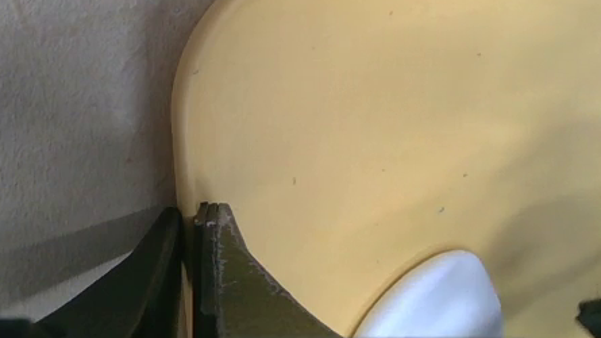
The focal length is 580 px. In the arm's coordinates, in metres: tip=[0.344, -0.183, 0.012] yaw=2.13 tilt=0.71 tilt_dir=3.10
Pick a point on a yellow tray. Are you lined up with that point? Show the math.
Yellow tray: at (428, 95)
Where the gripper would land if lowered straight down: (190, 205)
Error right in the picture: about 0.080 m
Error up in the picture: about 0.022 m
Picture right, in the arm's axes = (cos(yaw), sin(yaw)) = (cos(2.13), sin(2.13)) = (-0.531, 0.848)
Picture up, in the arm's axes = (-sin(yaw), cos(yaw)) = (-0.848, -0.531)
Move = error right * picture right + error up * picture up = 0.080 * (-0.531, 0.848) + 0.022 * (-0.848, -0.531) = (-0.061, 0.056) m
Goal = tip + move = (0.344, -0.183) + (-0.061, 0.056) = (0.283, -0.127) m
Distance to move = sqrt((-0.061)^2 + 0.056^2) = 0.083 m
Lined up (within 0.02 m)? 0.083 >= 0.02, so no
